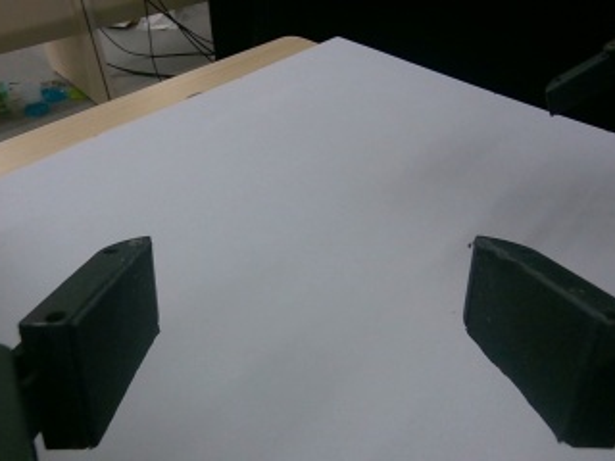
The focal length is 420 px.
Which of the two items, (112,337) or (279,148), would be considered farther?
(279,148)

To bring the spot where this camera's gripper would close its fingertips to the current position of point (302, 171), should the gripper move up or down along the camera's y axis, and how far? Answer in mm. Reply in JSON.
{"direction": "up", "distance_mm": 63}

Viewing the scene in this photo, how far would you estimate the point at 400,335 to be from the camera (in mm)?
278

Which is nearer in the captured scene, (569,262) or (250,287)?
(250,287)

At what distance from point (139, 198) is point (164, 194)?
22 millimetres

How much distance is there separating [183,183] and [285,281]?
0.144m

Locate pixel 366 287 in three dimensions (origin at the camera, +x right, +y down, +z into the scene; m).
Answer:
(0.041, 0.041, 0.304)

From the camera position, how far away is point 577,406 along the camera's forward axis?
72 millimetres

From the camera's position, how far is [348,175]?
15.49 inches

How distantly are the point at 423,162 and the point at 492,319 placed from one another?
0.340 meters

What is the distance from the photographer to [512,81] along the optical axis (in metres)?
0.889

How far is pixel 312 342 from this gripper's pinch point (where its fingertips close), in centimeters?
16.8

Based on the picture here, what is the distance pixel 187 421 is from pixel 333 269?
14.4 centimetres

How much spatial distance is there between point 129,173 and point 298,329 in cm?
22.5

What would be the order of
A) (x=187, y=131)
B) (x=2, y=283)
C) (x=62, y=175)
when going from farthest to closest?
(x=187, y=131) > (x=62, y=175) > (x=2, y=283)

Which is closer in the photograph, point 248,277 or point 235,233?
point 248,277

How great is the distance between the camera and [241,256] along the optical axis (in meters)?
0.316

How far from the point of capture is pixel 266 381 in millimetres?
248

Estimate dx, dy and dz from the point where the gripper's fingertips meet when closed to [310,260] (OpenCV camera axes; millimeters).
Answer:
(0, 15, 204)

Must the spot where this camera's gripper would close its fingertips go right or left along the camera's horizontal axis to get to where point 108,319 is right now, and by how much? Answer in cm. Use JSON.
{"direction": "left", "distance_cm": 3.8}

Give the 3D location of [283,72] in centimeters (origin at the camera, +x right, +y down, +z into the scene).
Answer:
(-3.2, -20.4, 53.6)

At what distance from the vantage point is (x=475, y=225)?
35.7 cm

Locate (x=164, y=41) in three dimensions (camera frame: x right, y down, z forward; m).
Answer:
(-0.767, -1.013, 2.173)

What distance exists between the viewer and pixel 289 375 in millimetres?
252

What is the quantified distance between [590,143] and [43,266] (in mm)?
529

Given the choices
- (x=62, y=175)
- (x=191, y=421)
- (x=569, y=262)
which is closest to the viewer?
(x=191, y=421)

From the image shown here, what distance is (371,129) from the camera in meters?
0.451
